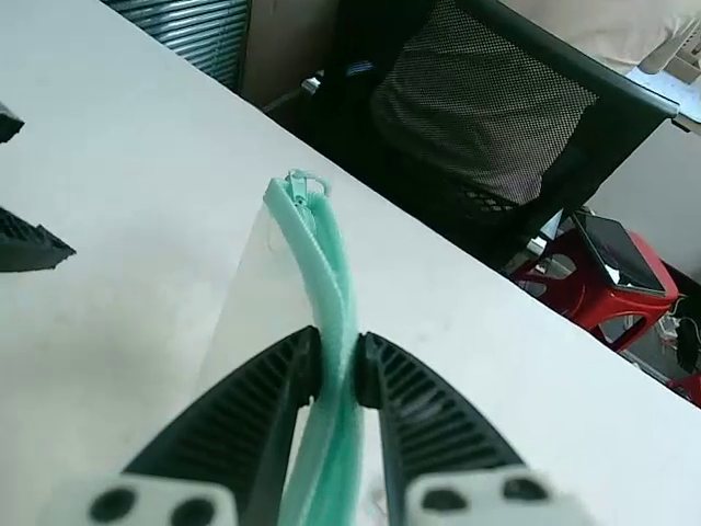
Input: Estimate depth: the spot at pixel (x=429, y=456).
Output: ~8.7cm.
Input: Estimate depth: the spot at pixel (x=4, y=430).
Output: ~28.9cm.
Input: Estimate depth: the spot at pixel (x=20, y=414).
Output: ~29.7cm.
Input: Estimate depth: the spot at pixel (x=610, y=203).
Output: ~208.5cm.
Input: Estimate depth: the spot at pixel (x=400, y=321).
Output: ~46.0cm.
